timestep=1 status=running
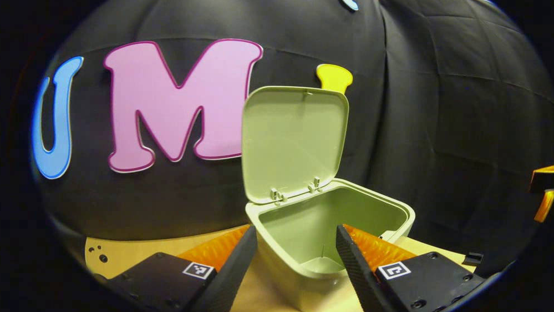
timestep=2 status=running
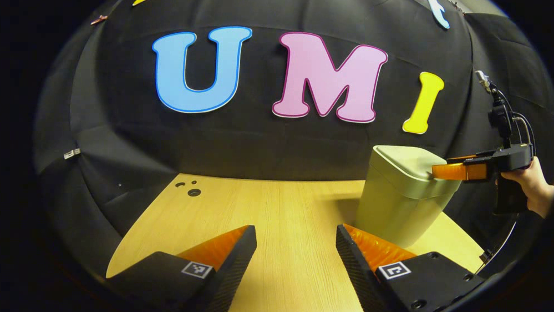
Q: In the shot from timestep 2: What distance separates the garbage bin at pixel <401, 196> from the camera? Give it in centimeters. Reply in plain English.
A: It's roughly 26.8 centimetres from the lens.
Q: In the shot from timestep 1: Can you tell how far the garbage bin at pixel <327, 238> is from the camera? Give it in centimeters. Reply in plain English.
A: Close to 39.4 centimetres.
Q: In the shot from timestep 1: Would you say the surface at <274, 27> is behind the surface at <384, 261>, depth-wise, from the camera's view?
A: Yes
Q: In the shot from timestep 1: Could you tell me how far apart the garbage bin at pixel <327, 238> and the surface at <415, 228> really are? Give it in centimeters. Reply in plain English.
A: About 55.2 centimetres, straight-line.
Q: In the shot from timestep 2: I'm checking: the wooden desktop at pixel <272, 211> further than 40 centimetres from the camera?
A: Yes
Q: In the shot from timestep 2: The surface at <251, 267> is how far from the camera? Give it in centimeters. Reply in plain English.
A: Somewhere near 33.9 centimetres.
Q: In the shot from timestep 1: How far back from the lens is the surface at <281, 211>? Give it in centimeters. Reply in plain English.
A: That's 28.6 centimetres.
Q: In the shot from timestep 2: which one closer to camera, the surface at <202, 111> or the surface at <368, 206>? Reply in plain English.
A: The surface at <368, 206> sits closer.
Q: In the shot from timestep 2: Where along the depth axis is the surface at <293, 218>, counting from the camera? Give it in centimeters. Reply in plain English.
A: Looks like 51.6 centimetres.
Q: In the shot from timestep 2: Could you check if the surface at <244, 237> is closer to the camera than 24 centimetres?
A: Yes
